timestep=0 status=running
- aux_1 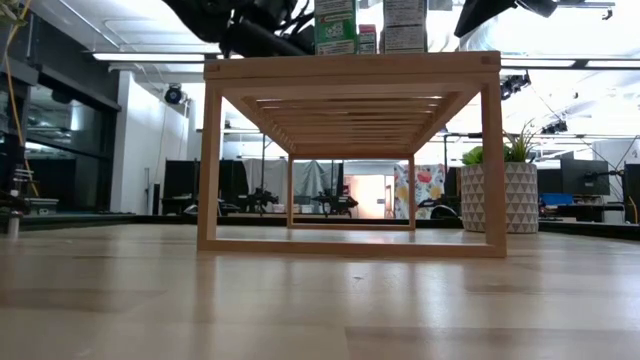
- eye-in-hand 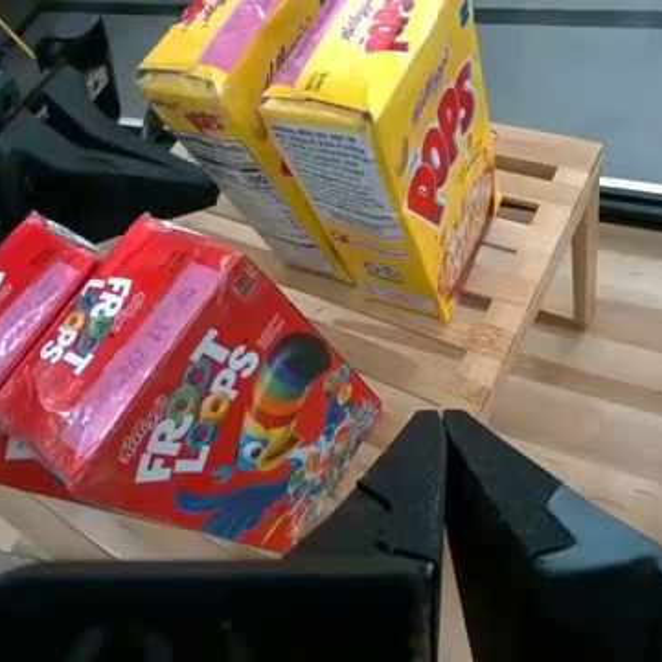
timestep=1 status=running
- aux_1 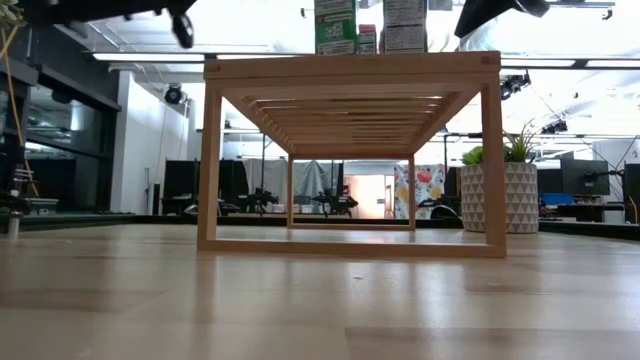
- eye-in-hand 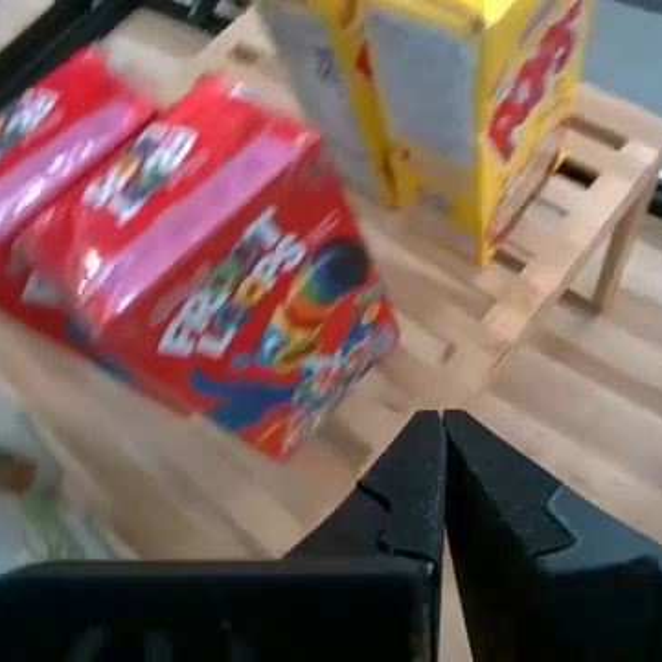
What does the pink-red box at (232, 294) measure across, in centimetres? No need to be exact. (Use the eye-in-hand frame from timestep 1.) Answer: About 7 cm.
